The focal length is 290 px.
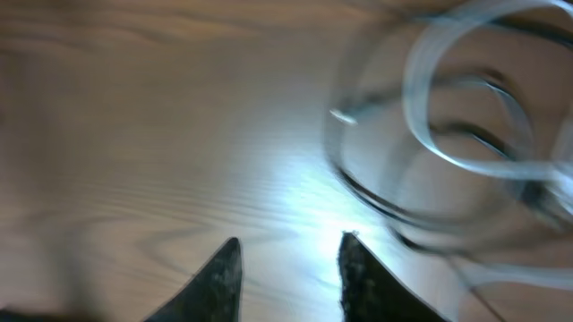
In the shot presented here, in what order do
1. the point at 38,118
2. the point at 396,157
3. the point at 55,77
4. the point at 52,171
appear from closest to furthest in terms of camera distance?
the point at 396,157 < the point at 55,77 < the point at 38,118 < the point at 52,171

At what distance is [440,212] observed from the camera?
228mm

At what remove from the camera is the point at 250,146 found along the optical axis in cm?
25.7

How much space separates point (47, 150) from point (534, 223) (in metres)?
0.479

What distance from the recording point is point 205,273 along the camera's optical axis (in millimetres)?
75

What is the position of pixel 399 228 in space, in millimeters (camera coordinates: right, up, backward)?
(97, -58, -242)

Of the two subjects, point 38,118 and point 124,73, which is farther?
point 38,118

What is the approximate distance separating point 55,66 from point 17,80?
61 millimetres

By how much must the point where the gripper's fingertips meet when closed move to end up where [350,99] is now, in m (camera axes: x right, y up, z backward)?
(0.051, 0.080, -0.125)

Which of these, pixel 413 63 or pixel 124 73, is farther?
pixel 124 73

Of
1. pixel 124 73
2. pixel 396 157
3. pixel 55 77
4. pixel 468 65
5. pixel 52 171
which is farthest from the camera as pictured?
pixel 52 171

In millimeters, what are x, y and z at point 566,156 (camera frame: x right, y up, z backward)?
(188, 2, -192)

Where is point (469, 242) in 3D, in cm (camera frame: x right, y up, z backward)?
(14.8, -6.6, -22.9)

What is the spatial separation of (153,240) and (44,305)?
0.947ft

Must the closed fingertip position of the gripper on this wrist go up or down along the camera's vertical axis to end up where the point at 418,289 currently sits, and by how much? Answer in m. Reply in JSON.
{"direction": "down", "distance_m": 0.080}

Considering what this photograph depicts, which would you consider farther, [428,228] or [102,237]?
[102,237]

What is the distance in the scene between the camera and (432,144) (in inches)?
8.40

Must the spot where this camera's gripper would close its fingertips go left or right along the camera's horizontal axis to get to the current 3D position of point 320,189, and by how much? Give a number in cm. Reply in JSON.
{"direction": "right", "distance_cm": 3.2}

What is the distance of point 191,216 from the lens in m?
0.303

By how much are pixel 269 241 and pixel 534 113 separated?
0.762ft

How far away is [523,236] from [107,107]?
0.379m

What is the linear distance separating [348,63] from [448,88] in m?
0.071

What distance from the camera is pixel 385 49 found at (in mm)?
202

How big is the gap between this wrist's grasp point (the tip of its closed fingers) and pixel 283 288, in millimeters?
227

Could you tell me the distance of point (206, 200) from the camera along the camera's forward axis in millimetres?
291

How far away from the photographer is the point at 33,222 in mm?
388

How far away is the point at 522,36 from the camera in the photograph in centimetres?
17.8
